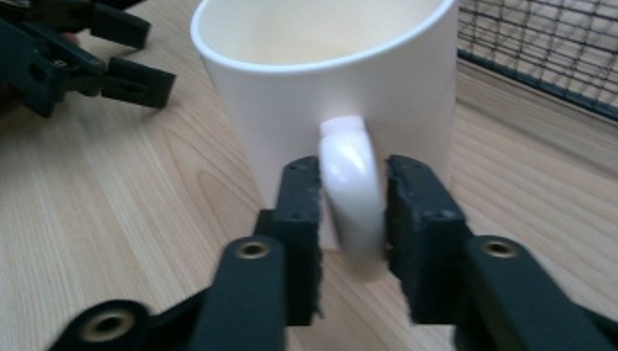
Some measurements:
Question: Give the 3D distance separating the spot at (269, 73) and the spot at (609, 195).
A. 68 mm B. 145 mm
Answer: B. 145 mm

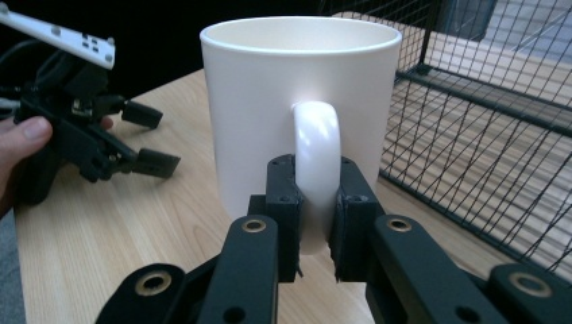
Question: Give the 3D distance separating the spot at (516, 207) and the spot at (165, 234).
A. 282 mm B. 529 mm
Answer: A. 282 mm

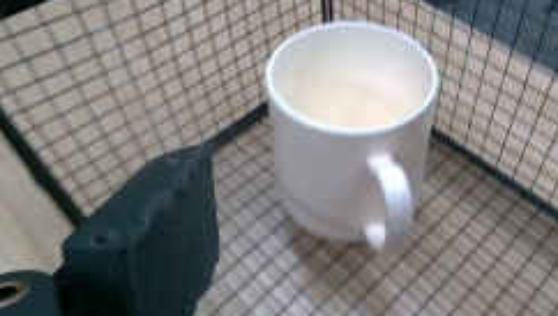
Question: Give the 3D distance separating the spot at (148, 104) and the spot at (194, 121).
A. 39 mm B. 56 mm
Answer: A. 39 mm

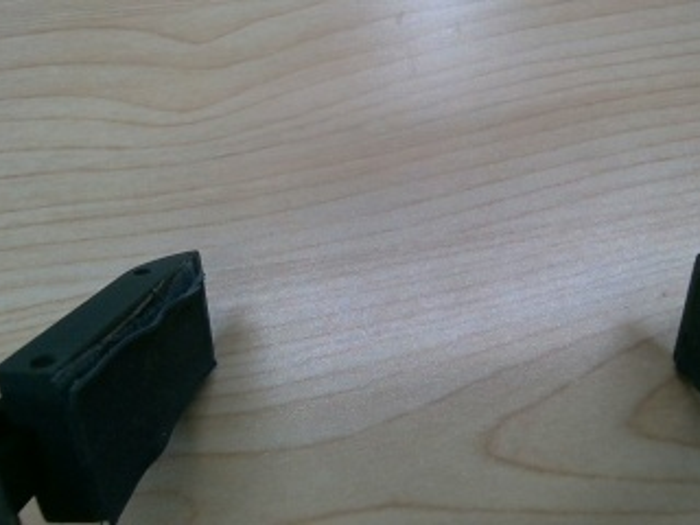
Question: Give the 3D distance separating the spot at (609, 379) and the spot at (289, 344).
A. 34 mm B. 17 mm C. 66 mm D. 128 mm
Answer: C. 66 mm

